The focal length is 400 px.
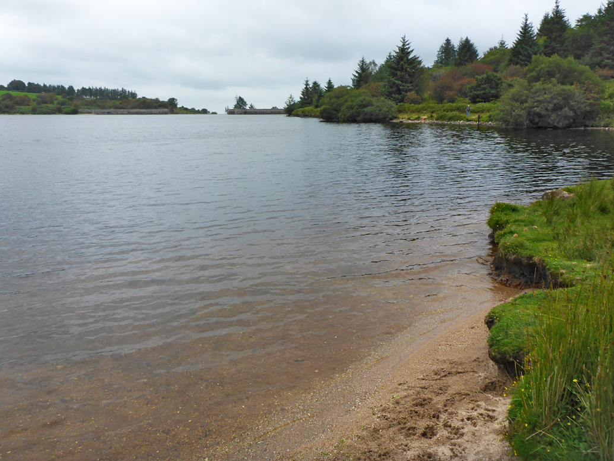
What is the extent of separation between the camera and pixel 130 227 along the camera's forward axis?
1516 centimetres

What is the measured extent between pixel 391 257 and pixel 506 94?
194 ft

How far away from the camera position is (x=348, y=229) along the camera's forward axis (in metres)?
14.6

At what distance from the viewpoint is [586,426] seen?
3575 millimetres

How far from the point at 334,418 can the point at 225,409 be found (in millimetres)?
1587

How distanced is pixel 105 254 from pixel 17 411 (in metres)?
6.99

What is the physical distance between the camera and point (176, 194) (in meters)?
21.0

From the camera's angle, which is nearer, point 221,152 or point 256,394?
point 256,394

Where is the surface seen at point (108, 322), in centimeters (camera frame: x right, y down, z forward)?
(-412, 191, 843)

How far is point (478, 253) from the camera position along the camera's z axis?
11.9m

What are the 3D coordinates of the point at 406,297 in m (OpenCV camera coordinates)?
(2.30, 1.55, 9.28)

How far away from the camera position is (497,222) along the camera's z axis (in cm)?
1279

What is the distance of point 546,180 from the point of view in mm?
22723

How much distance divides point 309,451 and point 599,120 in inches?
2707

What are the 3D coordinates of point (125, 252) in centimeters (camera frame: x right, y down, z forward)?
(-561, 70, 1254)

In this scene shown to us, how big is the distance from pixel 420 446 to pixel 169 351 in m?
4.70

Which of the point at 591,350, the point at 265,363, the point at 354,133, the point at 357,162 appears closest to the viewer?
the point at 591,350

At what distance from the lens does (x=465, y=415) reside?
499cm

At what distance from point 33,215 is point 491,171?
84.4 ft

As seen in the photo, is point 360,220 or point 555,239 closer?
point 555,239

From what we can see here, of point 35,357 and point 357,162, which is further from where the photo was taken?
point 357,162

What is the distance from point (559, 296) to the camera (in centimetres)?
563

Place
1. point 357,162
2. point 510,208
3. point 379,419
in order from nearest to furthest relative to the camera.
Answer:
point 379,419, point 510,208, point 357,162
